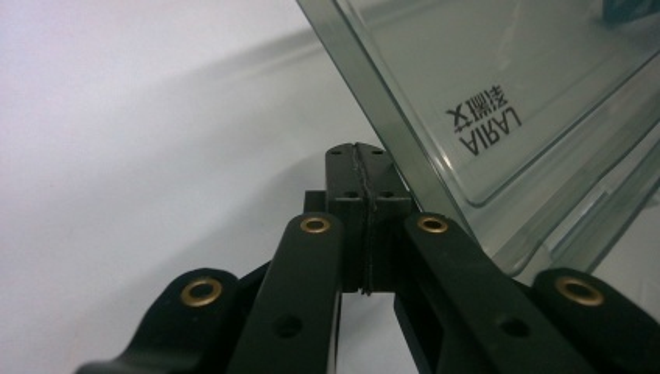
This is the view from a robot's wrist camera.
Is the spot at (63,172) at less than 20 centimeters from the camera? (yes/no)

Yes.

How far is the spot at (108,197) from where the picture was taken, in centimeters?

Estimated at 9.6 centimeters.

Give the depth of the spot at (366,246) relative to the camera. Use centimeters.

Approximately 8.6 centimeters.

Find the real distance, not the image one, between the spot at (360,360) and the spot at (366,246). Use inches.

Around 1.4 inches, point to point.

